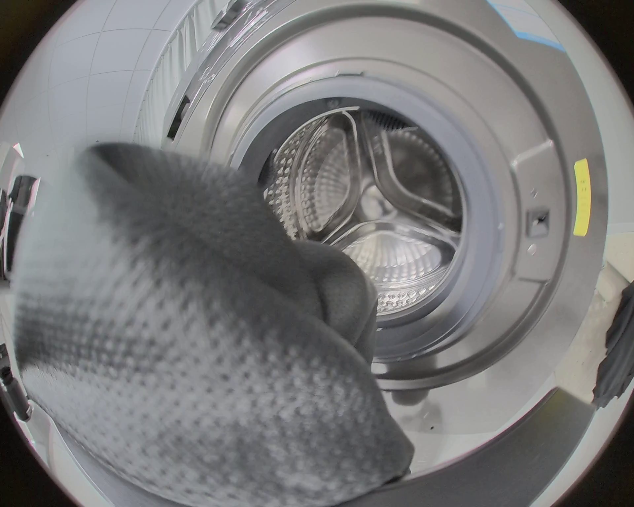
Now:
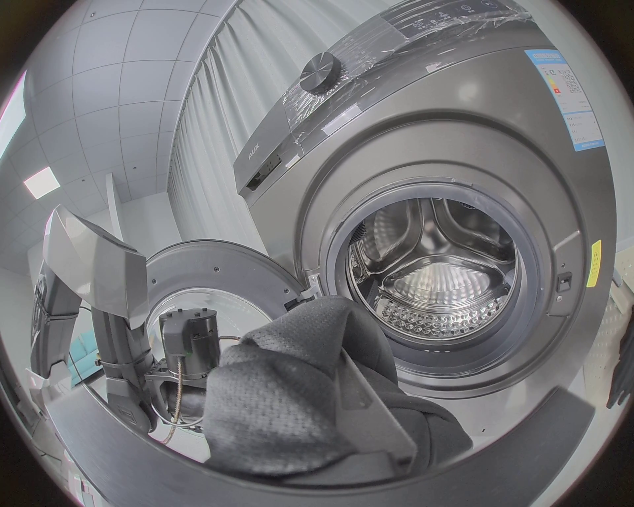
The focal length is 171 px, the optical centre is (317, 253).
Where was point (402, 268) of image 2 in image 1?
[342, 237]
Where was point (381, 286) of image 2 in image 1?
hidden
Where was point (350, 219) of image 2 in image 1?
[238, 148]
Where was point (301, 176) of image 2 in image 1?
[202, 113]
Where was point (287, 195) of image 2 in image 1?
[193, 137]
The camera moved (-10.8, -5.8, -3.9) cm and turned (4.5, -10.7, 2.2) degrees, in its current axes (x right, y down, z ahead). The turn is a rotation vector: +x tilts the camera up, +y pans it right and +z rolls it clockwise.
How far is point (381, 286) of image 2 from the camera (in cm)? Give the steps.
Same point in image 1: hidden, so can't triangulate
Depth: about 58.6 cm
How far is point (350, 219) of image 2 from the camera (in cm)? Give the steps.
Same point in image 1: (238, 148)
Lens distortion: too large to triangulate
Depth: about 23.2 cm
